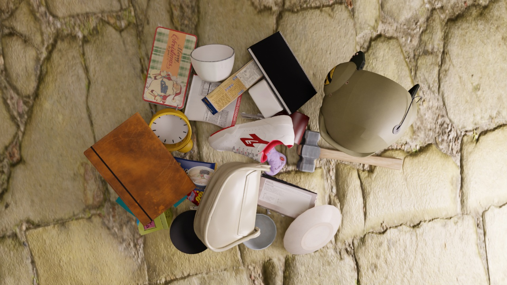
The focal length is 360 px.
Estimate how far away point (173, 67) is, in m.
0.958
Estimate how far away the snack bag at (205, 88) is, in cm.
100.7
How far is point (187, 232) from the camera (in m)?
0.995
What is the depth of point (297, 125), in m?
0.988
